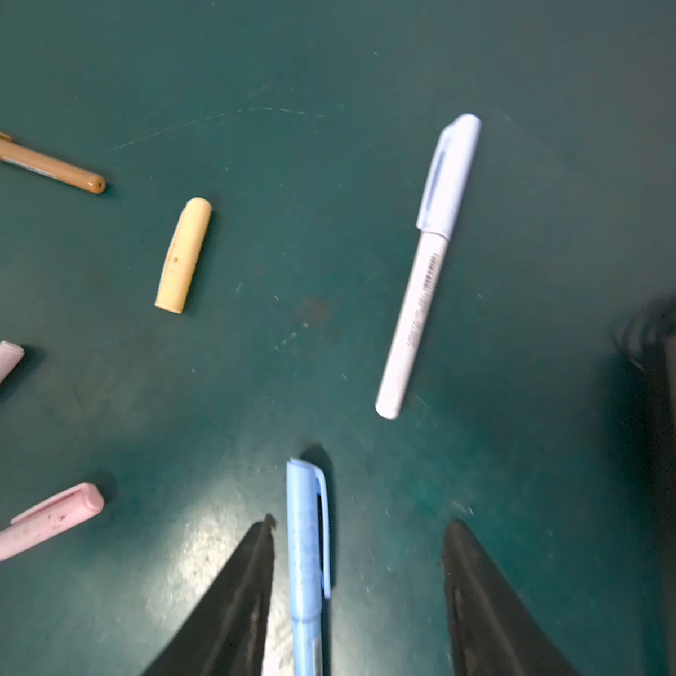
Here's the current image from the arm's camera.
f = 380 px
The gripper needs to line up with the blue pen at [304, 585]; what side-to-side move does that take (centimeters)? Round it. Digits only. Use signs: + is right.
-2
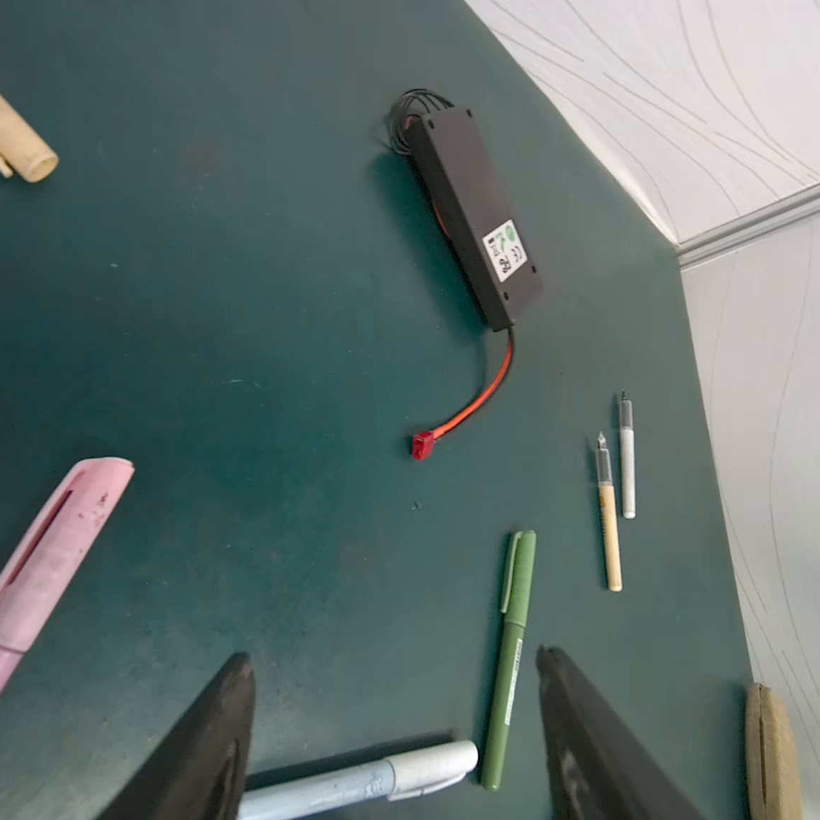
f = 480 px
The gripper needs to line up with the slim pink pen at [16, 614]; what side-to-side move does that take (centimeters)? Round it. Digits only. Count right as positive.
-11
